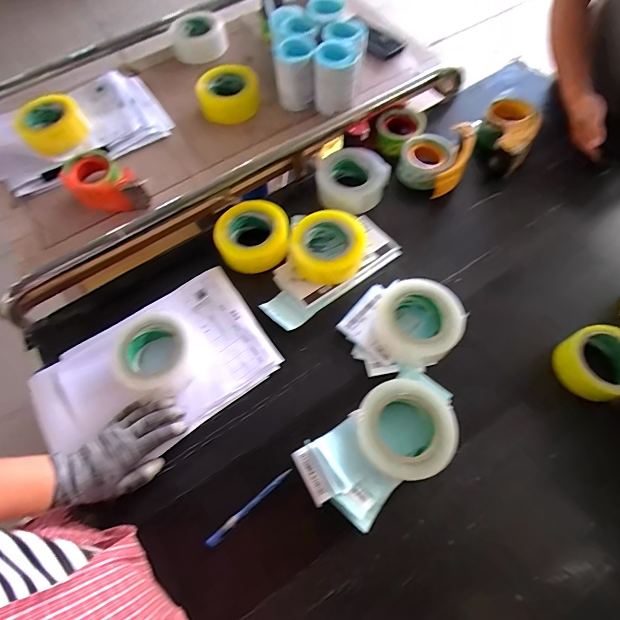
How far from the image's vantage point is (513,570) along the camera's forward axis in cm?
44.3

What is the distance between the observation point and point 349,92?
2.377ft

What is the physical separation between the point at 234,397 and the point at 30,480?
25.2 centimetres

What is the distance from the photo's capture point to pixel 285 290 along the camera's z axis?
623 millimetres

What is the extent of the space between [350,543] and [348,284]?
1.229 ft

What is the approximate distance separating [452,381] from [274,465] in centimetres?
28.4

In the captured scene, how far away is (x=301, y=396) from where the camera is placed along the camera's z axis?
1.791 feet

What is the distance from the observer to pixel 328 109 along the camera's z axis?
29.81 inches

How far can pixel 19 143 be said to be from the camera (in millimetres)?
760

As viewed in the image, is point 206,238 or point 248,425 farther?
point 206,238

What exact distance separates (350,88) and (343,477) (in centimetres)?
69.5

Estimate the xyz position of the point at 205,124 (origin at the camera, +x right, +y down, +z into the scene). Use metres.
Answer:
(-0.216, -0.383, 0.757)

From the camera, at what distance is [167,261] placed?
2.211 ft

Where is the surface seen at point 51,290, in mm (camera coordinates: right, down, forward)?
(-439, -34, 624)

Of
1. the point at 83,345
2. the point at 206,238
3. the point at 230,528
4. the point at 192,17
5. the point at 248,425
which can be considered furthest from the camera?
the point at 192,17

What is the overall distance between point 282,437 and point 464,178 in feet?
2.021

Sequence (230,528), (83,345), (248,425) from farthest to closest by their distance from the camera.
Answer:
(83,345), (248,425), (230,528)

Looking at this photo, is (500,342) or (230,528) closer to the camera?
(230,528)

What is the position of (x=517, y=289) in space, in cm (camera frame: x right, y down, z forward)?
(36.0, -3.6, 63.8)

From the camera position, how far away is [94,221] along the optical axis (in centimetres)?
65.3

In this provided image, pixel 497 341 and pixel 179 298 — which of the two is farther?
pixel 179 298

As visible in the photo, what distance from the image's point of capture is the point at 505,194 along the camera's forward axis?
2.174 ft

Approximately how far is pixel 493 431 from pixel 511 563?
15.5 centimetres
